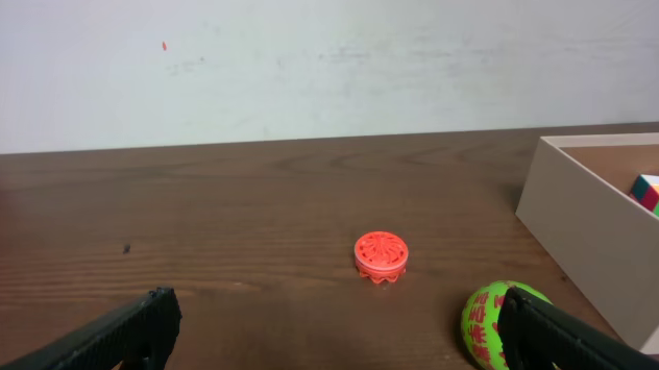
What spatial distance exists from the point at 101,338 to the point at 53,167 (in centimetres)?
63.6

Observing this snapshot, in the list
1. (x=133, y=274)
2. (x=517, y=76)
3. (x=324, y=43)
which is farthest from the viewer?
(x=517, y=76)

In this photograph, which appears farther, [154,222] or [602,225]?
[154,222]

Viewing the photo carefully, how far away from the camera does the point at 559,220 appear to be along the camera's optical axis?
331 millimetres

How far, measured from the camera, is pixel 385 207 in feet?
1.416

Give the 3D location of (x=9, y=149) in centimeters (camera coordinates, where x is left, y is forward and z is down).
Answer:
(56.5, 60.1, -6.2)

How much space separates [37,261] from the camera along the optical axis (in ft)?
1.198

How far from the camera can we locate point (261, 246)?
0.375 m

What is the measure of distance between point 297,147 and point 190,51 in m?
0.227

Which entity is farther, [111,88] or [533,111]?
[533,111]

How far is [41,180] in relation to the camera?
517 millimetres

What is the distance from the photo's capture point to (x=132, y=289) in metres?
0.326

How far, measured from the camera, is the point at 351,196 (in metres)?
0.455

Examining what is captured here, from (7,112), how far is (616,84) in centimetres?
106.4

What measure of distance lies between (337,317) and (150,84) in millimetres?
490

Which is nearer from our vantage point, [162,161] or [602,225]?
[602,225]

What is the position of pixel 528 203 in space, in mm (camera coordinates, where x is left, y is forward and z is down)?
(-226, 380, 22)

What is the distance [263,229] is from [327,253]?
0.087 metres

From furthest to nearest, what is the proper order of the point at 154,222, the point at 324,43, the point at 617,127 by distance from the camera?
the point at 617,127, the point at 324,43, the point at 154,222

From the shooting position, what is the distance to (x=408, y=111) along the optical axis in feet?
1.990

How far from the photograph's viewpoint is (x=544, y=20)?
1.776ft

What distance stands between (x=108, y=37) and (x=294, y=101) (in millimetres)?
298

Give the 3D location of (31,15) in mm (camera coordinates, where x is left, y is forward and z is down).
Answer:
(438, 501, -249)
